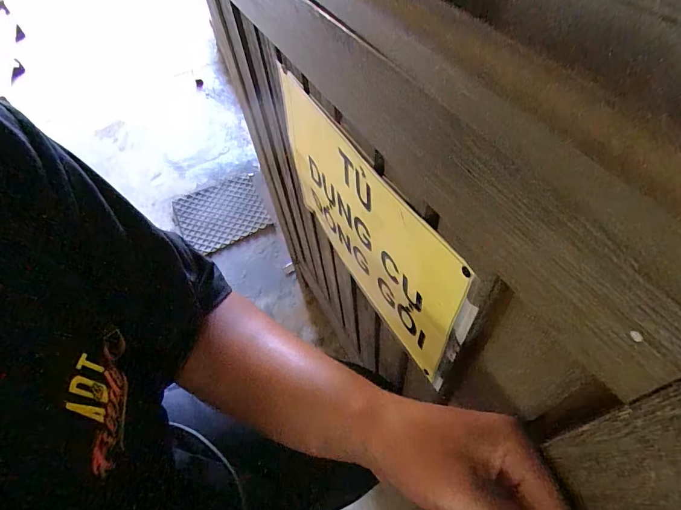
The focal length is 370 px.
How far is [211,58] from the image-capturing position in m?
2.33

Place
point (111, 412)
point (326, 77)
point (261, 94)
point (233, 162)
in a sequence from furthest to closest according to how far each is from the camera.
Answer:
point (233, 162) → point (261, 94) → point (326, 77) → point (111, 412)

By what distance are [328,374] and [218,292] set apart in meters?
0.14

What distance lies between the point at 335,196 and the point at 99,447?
275 millimetres

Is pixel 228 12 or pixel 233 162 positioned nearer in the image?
pixel 228 12

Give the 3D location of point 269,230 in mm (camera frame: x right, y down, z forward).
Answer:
(-234, -81, 1235)

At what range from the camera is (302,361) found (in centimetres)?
30.8

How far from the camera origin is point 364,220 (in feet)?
1.08

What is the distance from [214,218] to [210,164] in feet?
1.05

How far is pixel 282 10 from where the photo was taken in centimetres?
30.9

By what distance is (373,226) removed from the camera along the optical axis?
0.33 meters

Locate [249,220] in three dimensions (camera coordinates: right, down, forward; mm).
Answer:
(-313, -119, 1289)

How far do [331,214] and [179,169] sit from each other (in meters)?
1.34

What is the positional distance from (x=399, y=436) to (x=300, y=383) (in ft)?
0.29

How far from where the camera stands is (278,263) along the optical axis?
1154 mm

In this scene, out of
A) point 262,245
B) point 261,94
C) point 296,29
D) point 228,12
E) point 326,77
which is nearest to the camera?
point 296,29

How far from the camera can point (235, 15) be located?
18.10 inches

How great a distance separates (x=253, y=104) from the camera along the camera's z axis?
609 mm

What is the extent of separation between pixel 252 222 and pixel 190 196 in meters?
0.33

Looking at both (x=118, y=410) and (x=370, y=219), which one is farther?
(x=370, y=219)

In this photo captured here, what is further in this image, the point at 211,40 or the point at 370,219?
the point at 211,40

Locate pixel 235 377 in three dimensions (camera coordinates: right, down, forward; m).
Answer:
(-0.092, 0.106, 0.326)
